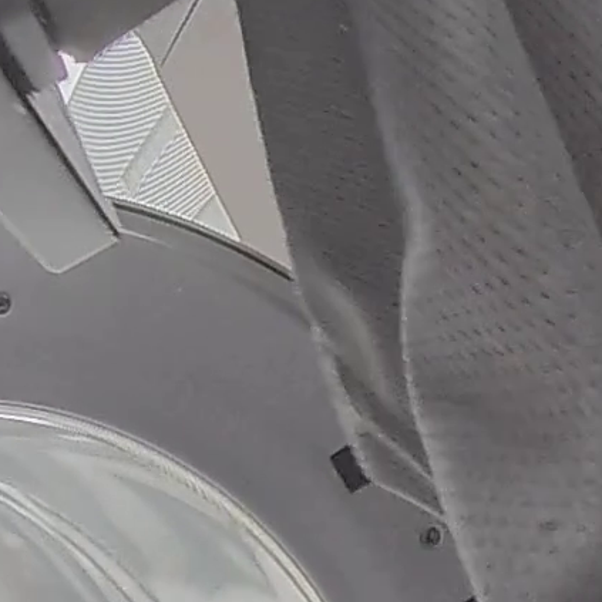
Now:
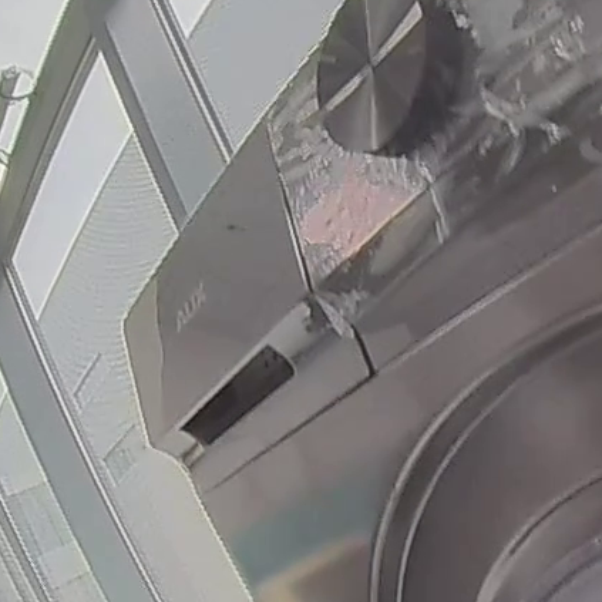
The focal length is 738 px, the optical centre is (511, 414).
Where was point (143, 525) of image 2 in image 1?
hidden
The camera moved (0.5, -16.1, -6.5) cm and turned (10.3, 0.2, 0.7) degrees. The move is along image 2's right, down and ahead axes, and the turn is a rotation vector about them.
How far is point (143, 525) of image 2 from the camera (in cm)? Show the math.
Same point in image 1: hidden, so can't triangulate
Depth by eye ≈ 226.0 cm
